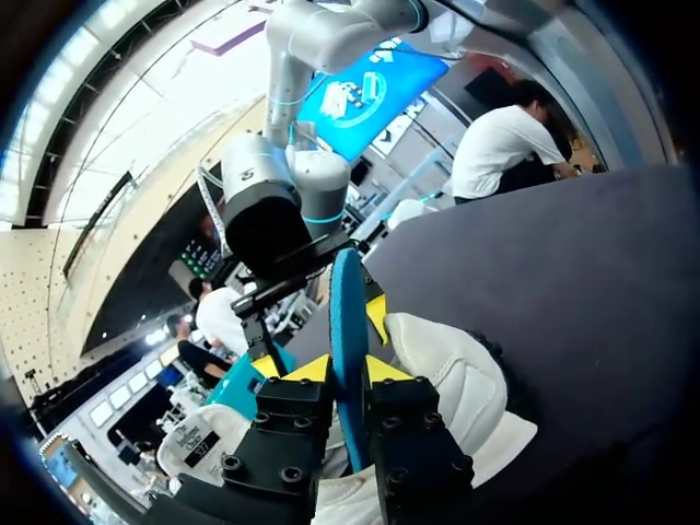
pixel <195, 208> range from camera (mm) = 4861
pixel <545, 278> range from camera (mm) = 167
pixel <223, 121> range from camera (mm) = 4076
